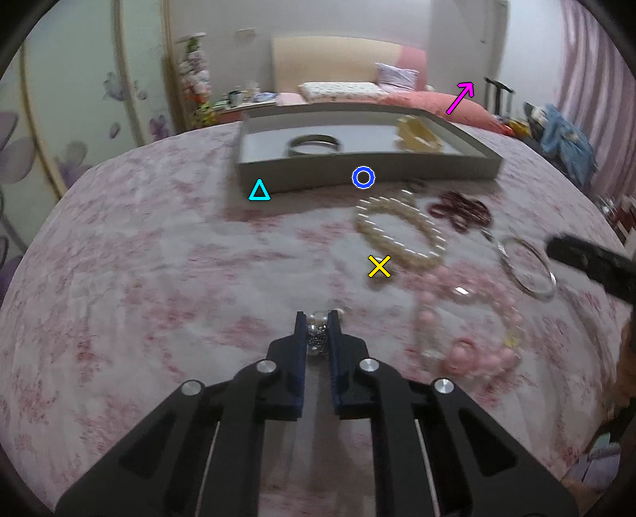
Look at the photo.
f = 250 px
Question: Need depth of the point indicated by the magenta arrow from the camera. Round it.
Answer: 186 centimetres

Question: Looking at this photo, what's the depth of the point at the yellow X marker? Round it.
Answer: 16 centimetres

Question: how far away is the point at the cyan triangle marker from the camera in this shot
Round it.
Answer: 21 centimetres

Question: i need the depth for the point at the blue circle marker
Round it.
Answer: 22 centimetres

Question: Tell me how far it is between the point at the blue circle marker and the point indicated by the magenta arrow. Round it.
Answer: 309 centimetres

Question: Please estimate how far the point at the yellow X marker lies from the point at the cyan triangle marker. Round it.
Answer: 12 centimetres

